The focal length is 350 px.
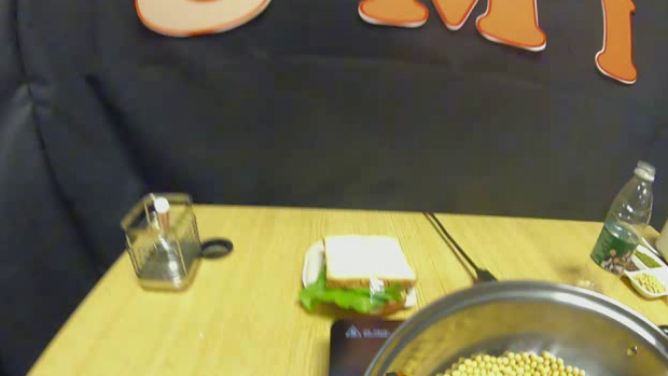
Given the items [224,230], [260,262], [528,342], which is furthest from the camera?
[224,230]

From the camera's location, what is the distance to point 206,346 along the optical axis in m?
0.312

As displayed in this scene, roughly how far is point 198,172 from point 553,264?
2.309 ft

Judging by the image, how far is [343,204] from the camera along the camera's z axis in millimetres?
676

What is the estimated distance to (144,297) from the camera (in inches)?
14.62

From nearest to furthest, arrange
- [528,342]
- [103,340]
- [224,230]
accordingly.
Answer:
[528,342] → [103,340] → [224,230]

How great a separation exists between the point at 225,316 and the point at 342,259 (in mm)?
166

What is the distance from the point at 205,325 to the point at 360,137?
0.435 metres

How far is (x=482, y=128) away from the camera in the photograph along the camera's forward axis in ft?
1.894

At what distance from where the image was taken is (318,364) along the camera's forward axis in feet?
0.999

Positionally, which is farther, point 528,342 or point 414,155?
point 414,155

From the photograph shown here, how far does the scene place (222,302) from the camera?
388mm

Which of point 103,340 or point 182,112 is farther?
point 182,112

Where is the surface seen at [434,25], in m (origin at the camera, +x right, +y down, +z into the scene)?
(0.179, -0.320, 0.515)

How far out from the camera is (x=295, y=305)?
1.297ft

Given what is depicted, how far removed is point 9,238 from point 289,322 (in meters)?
0.600

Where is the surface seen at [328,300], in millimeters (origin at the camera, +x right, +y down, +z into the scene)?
(-5, 141, 366)

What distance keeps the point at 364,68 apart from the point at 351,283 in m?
0.401

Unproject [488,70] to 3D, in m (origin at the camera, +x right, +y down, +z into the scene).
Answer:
(0.271, -0.237, 0.527)

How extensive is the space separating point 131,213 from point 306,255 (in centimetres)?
25.2

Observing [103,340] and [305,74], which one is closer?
[103,340]

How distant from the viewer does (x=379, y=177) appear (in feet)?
2.106

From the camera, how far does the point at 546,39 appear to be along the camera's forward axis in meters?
0.504
